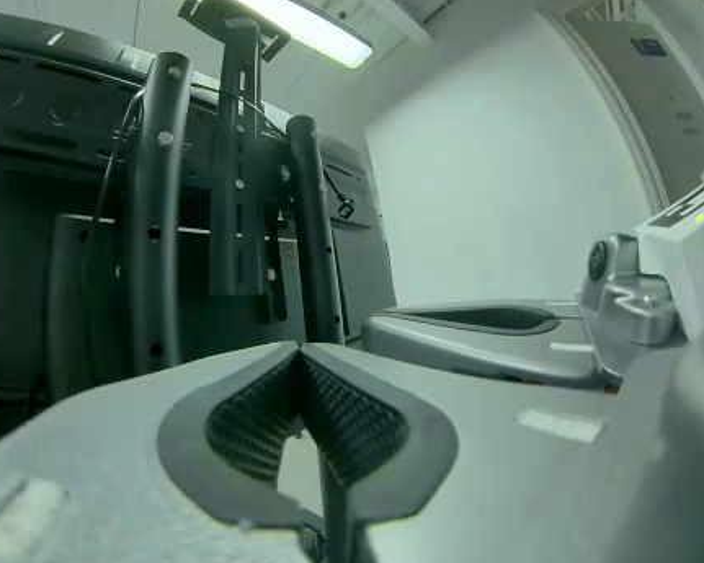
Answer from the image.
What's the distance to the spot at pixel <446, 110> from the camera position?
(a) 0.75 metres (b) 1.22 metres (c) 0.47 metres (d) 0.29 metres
b
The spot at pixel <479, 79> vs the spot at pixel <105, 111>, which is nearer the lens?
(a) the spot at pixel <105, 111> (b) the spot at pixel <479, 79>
a
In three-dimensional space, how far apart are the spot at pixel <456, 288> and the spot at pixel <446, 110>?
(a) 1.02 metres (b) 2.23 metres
a
